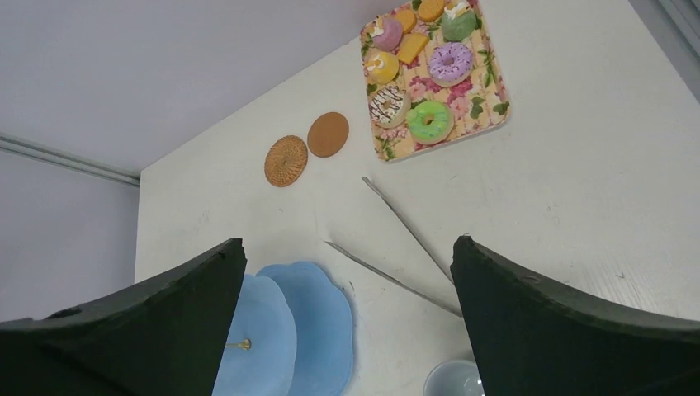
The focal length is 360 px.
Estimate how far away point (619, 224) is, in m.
0.410
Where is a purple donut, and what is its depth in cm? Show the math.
Pixel: (451, 59)
Opposite edges: (429, 61), (471, 61)
Size in the image = 471 - 429 = 42 px
True size ~ 6.5 cm
Distance from the camera = focal length * true size / size in the image = 360 * 6.5 / 42 = 55.7 cm
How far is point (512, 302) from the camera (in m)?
0.095
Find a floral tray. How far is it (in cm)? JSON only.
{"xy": [475, 99], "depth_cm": 53.8}
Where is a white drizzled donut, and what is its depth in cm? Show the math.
Pixel: (390, 105)
Opposite edges: (380, 125), (398, 88)
Size in the image = sqrt((398 - 380)**2 + (125 - 88)**2) = 41 px
True size ~ 7.2 cm
Distance from the camera = focal length * true size / size in the image = 360 * 7.2 / 41 = 63.2 cm
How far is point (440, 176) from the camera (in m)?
0.538
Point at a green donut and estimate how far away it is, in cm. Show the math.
Pixel: (428, 119)
Opposite edges: (409, 129), (452, 115)
Size in the image = sqrt((452 - 409)**2 + (129 - 115)**2) = 45 px
True size ~ 6.8 cm
Distance from the camera = focal length * true size / size in the image = 360 * 6.8 / 45 = 54.4 cm
